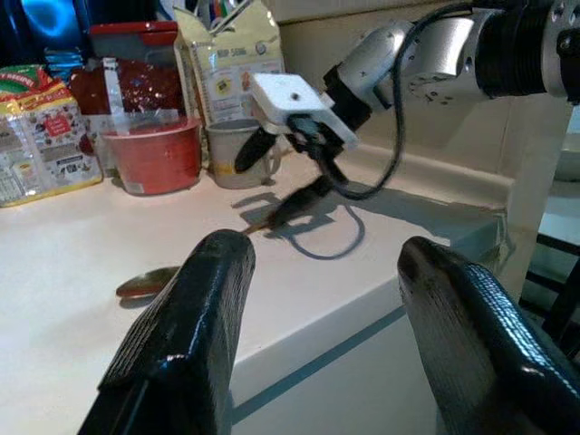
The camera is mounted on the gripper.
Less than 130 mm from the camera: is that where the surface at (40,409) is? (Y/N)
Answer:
N
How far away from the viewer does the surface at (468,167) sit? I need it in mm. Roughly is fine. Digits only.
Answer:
413
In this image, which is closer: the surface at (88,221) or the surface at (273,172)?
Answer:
surface at (88,221)
